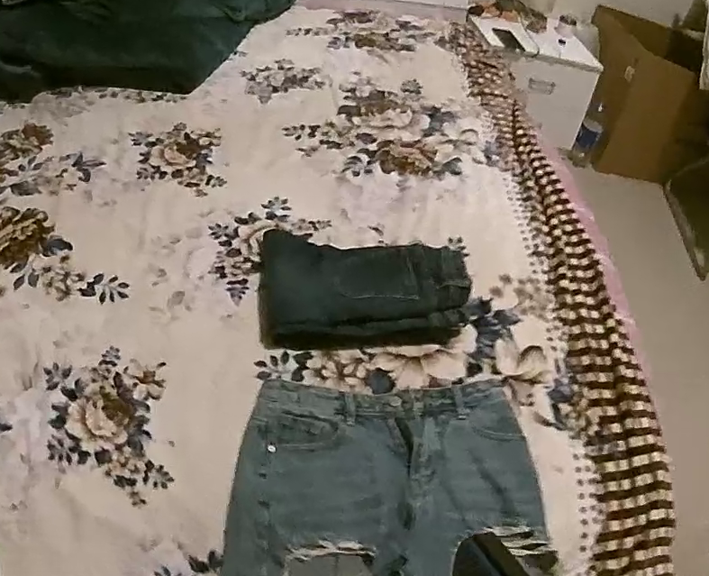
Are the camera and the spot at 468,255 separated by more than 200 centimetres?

No

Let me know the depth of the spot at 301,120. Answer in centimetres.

111 centimetres

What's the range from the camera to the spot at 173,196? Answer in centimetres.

93 centimetres

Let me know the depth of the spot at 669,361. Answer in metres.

1.49 metres

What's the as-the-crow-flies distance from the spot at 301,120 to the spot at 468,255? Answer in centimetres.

46 centimetres

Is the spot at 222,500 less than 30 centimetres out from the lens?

No

